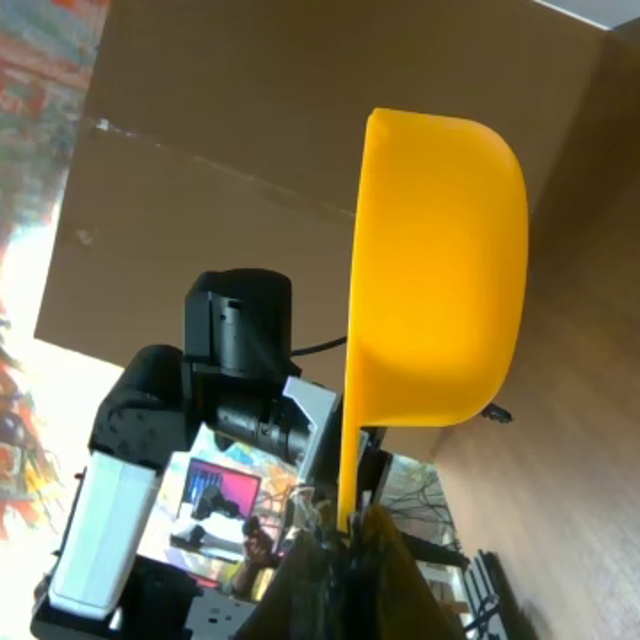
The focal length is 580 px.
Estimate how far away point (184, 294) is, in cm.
100.4
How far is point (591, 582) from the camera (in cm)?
56.0
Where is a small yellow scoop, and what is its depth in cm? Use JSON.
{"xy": [440, 258], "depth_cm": 9.7}
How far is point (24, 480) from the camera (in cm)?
240.9
